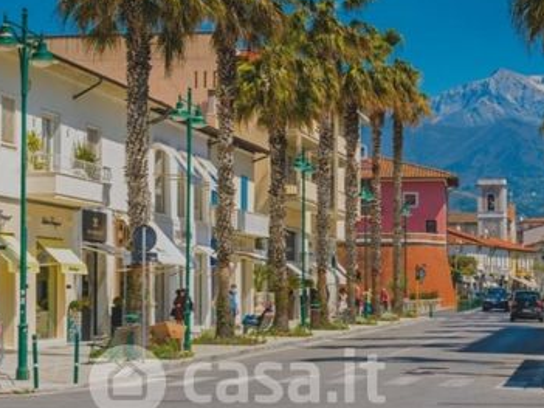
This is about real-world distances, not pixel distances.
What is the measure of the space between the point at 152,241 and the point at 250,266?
1396 inches

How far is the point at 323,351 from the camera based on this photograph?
3792cm

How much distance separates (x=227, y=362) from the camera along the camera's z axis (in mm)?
32657

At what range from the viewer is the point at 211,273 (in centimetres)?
5684

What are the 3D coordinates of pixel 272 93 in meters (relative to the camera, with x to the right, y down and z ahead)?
(0.00, -3.79, 45.22)

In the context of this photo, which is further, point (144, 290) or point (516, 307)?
point (516, 307)

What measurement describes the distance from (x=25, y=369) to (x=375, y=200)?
145 ft

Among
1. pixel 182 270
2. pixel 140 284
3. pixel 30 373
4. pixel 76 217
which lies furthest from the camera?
pixel 182 270

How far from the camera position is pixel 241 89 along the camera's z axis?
151 ft

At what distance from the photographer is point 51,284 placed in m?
39.5

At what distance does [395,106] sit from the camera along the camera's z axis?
209ft

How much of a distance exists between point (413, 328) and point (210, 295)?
9.74m

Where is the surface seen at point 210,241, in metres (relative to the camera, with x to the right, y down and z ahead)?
(-2.61, 1.56, 55.21)

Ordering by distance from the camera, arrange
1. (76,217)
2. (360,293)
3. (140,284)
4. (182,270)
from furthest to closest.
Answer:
(360,293), (182,270), (76,217), (140,284)

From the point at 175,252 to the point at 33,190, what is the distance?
39.3 ft

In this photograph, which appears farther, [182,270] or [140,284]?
[182,270]

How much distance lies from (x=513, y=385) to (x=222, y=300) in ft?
52.8

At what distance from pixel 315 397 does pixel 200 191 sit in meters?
33.8

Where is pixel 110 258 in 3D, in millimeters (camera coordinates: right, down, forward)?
(-5453, 1835, 44351)

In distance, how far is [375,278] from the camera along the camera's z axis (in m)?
68.0

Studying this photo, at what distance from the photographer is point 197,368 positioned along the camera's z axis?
29.3m

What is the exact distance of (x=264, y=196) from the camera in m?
67.1
